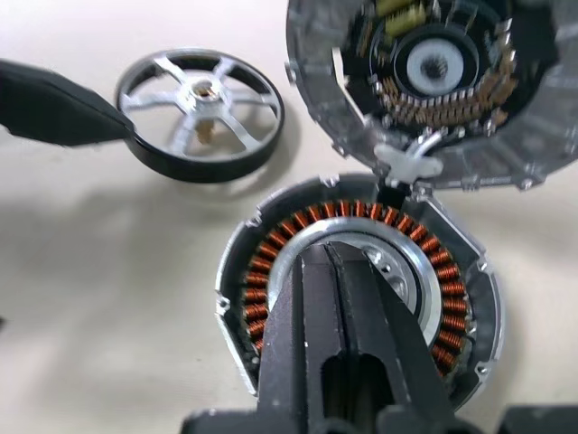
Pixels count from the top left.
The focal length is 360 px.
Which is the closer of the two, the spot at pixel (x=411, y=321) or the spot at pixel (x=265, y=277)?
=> spot at pixel (x=411, y=321)
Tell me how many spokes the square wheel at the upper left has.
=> The spoked wheel at the upper left is round, not square, and it appears to have six spokes.
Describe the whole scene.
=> Parts of an opened electric motor lie on a pale surface, including a round housing with a ring of copper-coloured coils and another housing piece holding electronics. A spoked ring sits at the upper left, next to a black tool-like object reaching in from the left edge. Dark gripper fingers extend up from the bottom of the view over the coil housing.
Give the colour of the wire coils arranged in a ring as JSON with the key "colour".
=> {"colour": "copper-orange"}
